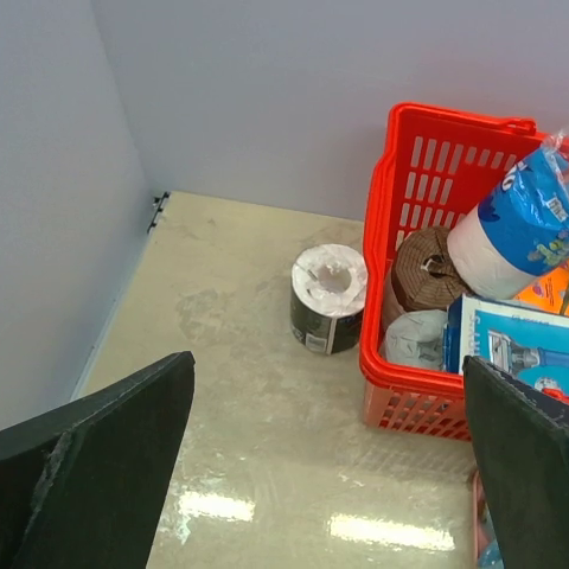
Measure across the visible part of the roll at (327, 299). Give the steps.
Real span ~ 13.5 cm
Edges: (326, 353), (330, 244)
Span in the image = sqrt((330 - 326)**2 + (353 - 244)**2) = 109 px
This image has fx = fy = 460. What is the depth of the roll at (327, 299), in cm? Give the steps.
Distance = focal length * real span / span in the image = 460 * 13.5 / 109 = 57.0 cm
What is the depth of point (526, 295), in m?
0.56
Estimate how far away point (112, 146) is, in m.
0.57
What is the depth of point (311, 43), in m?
0.49
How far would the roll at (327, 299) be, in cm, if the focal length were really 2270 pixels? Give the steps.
Distance = focal length * real span / span in the image = 2270 * 13.5 / 109 = 281.1 cm
